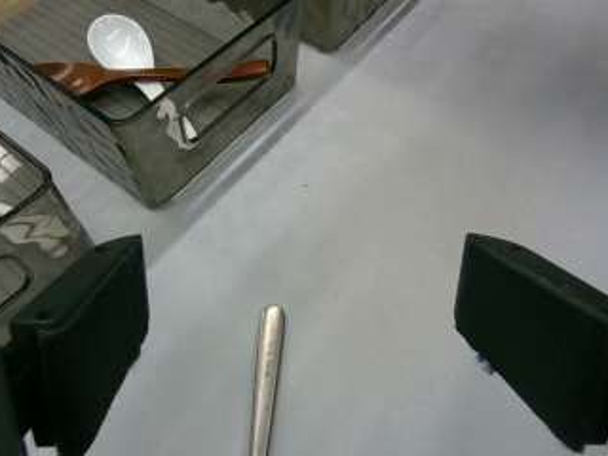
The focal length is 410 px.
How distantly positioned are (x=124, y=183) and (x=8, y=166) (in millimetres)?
86

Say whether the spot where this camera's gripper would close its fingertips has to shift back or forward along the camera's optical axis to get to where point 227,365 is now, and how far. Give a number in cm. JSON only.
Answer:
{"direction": "forward", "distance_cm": 9.4}

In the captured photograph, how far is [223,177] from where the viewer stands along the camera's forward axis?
0.874ft

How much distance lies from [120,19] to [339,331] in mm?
276

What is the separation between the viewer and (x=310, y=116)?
0.980ft

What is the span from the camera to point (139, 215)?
0.25m

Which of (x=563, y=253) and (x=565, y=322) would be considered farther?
(x=563, y=253)

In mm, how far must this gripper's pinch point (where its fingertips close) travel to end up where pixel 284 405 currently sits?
118

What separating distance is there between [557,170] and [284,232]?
0.19 metres

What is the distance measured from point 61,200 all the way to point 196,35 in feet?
0.71

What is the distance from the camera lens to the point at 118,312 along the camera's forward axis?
8.1 cm

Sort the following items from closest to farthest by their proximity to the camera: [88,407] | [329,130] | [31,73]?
[88,407] < [31,73] < [329,130]

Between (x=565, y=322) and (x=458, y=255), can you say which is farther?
(x=458, y=255)

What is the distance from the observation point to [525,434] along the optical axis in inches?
8.08

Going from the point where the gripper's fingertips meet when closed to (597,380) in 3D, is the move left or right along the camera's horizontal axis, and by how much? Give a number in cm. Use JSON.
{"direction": "right", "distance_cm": 4.7}

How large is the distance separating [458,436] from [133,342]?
0.17m

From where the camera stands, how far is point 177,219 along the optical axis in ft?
0.81

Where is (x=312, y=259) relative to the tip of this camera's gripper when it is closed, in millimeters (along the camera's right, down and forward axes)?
(5, 11, 128)

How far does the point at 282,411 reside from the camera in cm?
20.0

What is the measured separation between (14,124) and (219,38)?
168 millimetres

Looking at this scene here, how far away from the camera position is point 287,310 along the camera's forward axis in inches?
8.89

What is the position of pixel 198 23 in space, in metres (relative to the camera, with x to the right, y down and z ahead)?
(-0.088, -0.169, 0.334)

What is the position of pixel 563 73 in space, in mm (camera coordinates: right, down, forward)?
(203, -122, 341)

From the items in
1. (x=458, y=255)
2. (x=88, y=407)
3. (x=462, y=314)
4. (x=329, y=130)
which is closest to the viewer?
(x=88, y=407)

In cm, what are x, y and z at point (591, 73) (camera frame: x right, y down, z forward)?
(22.5, -12.2, 34.3)

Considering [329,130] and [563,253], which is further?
[329,130]

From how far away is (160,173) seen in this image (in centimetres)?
22.9
